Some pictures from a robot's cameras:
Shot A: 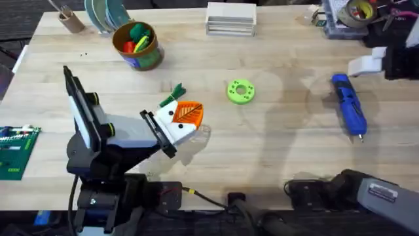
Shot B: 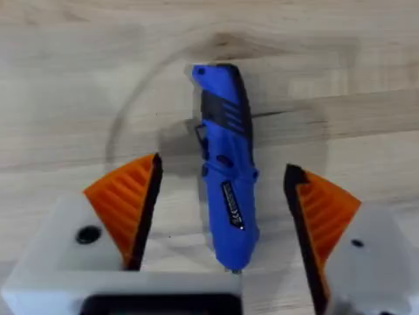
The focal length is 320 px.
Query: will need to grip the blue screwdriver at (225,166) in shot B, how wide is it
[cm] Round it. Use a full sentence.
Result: To fit around the blue screwdriver at (225,166) in shot B, the fingers should spread 5 centimeters.
